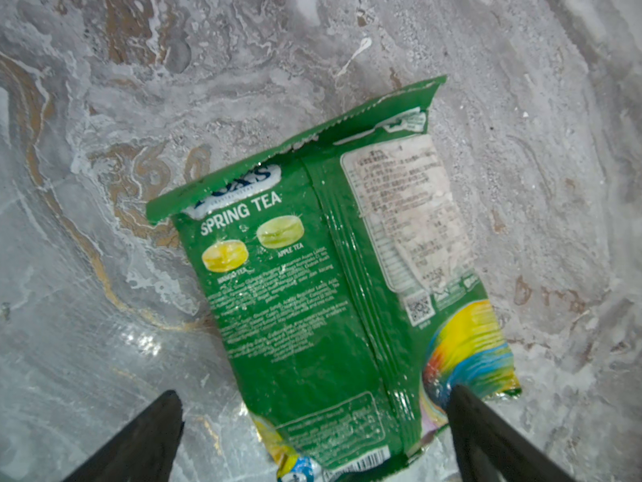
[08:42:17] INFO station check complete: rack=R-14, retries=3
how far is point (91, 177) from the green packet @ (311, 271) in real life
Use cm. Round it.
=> Approximately 10 centimeters
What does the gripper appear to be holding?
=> Nothing, as far as can be seen
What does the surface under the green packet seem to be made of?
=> It seems to be polished stone, such as marble, or something made to look like it.
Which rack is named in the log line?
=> R-14
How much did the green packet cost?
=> The photo doesn't show what the packet cost, so I can't tell.
